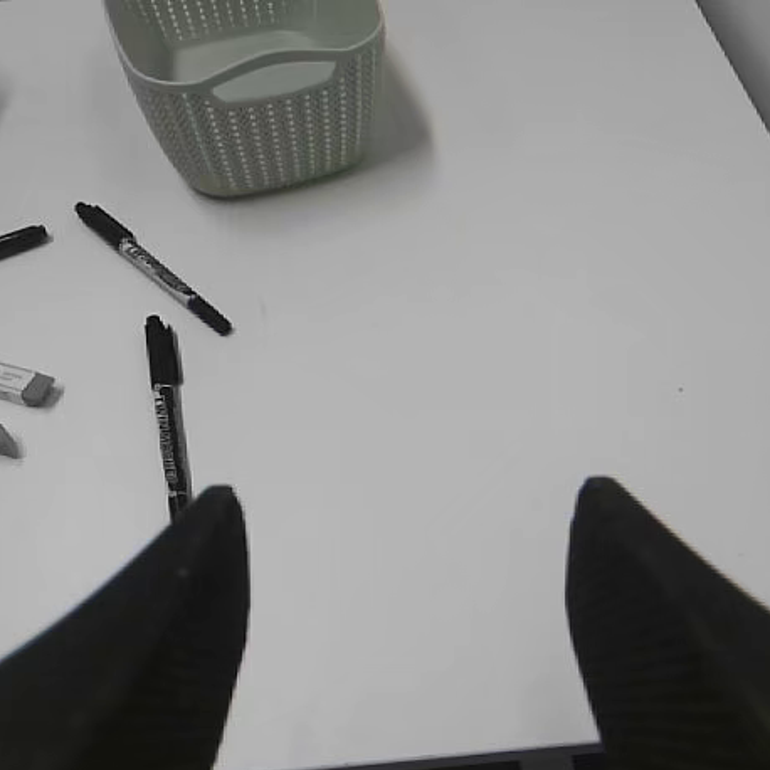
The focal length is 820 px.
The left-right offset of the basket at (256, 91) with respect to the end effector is 8.1 centimetres to the left.
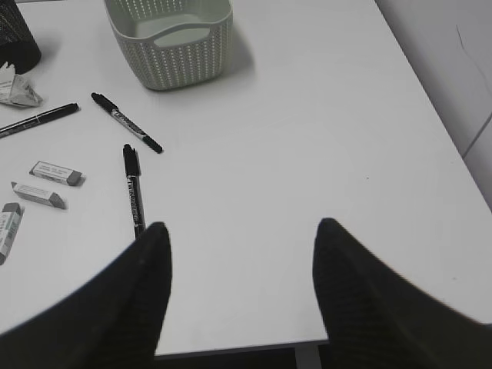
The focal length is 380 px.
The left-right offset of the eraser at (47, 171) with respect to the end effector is 21.3 centimetres to the left.
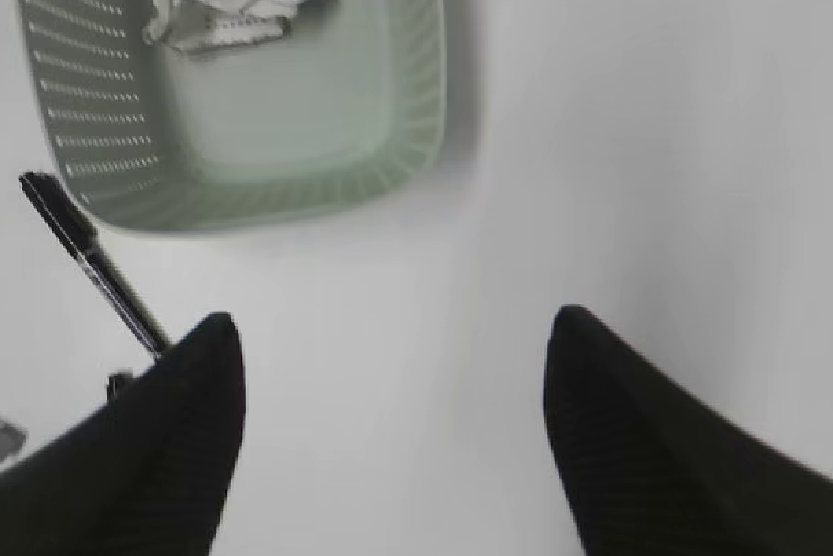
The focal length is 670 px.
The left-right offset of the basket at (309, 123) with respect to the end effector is 4.0 centimetres to the left.
